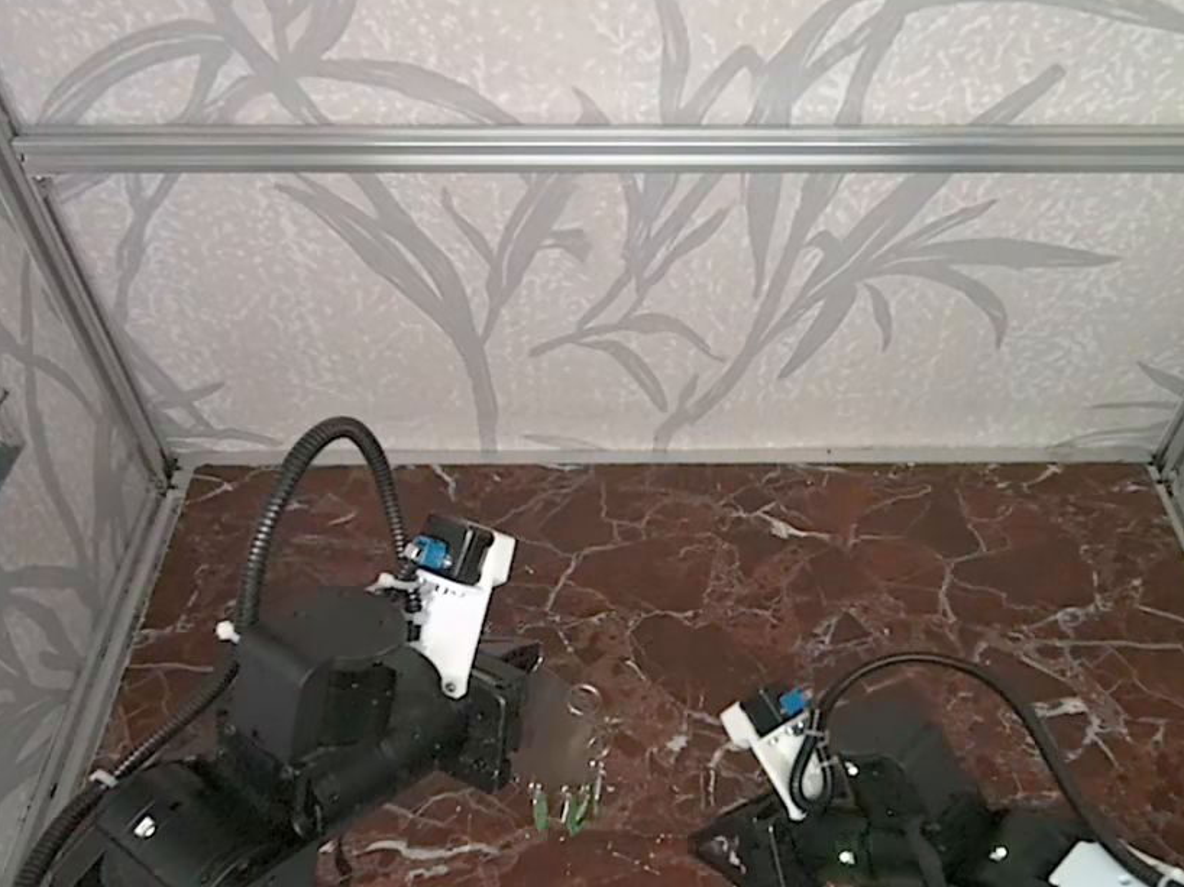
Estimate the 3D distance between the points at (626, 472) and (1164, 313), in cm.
60.8
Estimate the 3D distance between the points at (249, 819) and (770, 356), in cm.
86.3
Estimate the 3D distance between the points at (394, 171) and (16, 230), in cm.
36.0
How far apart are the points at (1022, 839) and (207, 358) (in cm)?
96.2
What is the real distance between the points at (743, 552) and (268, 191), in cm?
60.1
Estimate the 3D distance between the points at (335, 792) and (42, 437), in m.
0.751
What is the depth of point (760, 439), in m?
1.269
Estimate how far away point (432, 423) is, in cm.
124.8
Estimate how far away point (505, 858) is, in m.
0.933
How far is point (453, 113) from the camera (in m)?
0.968
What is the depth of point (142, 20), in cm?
90.0
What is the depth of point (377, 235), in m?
1.062
